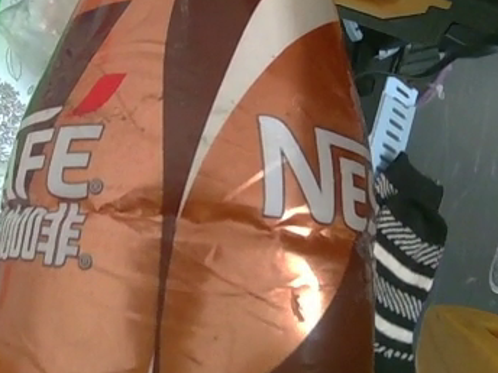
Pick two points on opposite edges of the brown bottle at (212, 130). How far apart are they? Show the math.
Physical span ≈ 4.8 cm
Edge pixels: (19, 130), (364, 130)
Span in the image = 364 - 19 = 345 px
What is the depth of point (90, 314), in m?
0.064
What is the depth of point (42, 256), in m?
0.069
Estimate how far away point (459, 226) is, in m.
0.525
